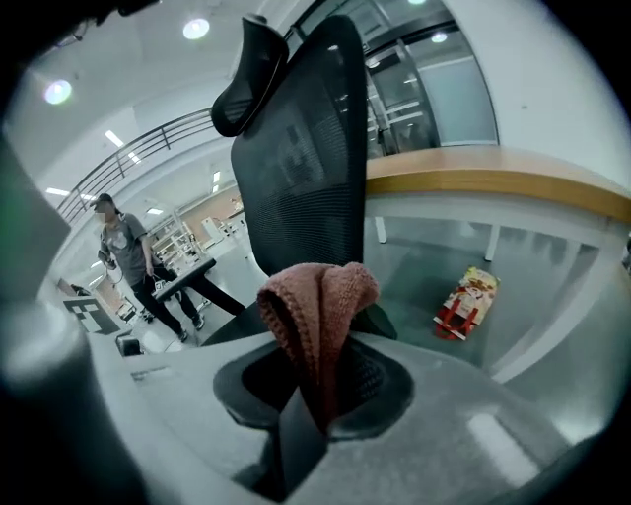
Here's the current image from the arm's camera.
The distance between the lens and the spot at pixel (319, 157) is 0.183 m.
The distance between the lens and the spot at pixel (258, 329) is 0.428 m.
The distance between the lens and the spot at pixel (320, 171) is 0.191 m.
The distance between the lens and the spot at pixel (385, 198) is 0.200 m.
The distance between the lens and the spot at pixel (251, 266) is 2.087 m.
